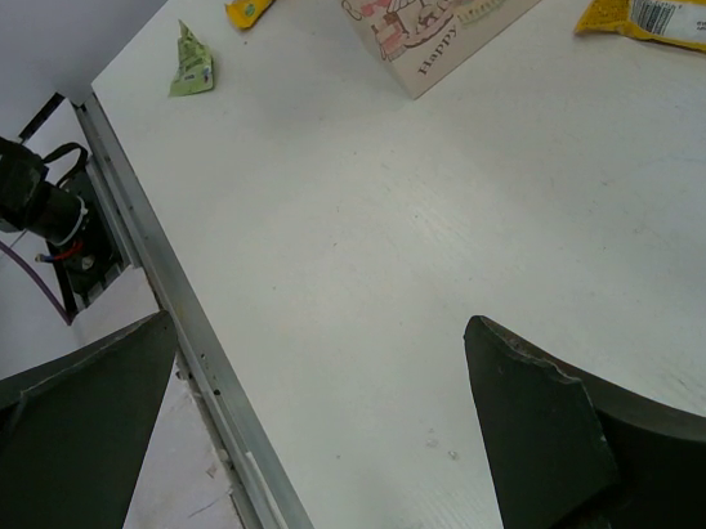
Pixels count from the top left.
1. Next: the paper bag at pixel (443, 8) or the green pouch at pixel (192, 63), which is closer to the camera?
the paper bag
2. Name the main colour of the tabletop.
The tabletop is white.
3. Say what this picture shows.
It shows a gripper's view of a white table with a few colourful packages and a printed pale item near the top.
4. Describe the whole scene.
A white tabletop with a metal rail along its left side fills most of the view, with two dark gripper fingers reaching in from the bottom. Near the top are a small green packet, two yellow packages and a pale printed item with the word "Happy" on it. Beyond the rail on the left is some dark equipment with cables.
